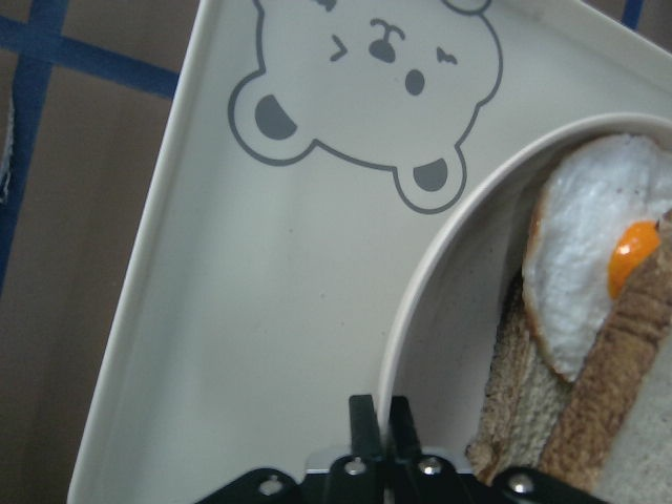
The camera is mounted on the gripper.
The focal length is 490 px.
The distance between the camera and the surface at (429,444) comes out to 17.0 cm.
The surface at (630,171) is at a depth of 16.2 cm.
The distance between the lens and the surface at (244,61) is 17.9 cm.
